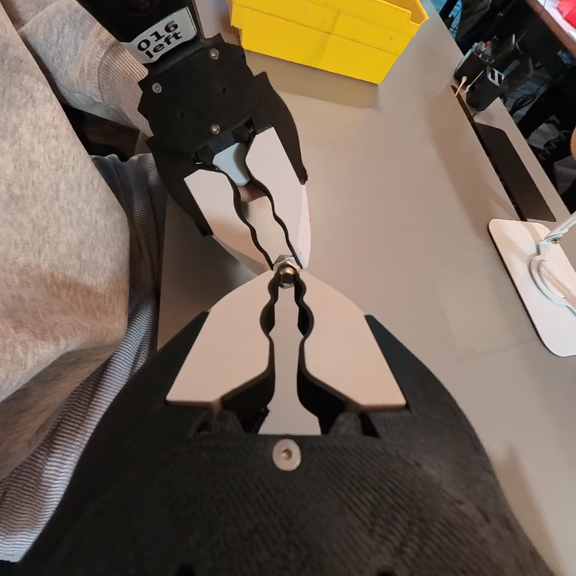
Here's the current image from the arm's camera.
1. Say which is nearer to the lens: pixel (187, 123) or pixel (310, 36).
Pixel (187, 123).
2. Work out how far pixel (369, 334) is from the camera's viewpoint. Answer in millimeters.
~87 millimeters.
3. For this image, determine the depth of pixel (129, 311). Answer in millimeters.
~274 millimeters.
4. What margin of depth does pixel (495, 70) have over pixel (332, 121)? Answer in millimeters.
~159 millimeters.
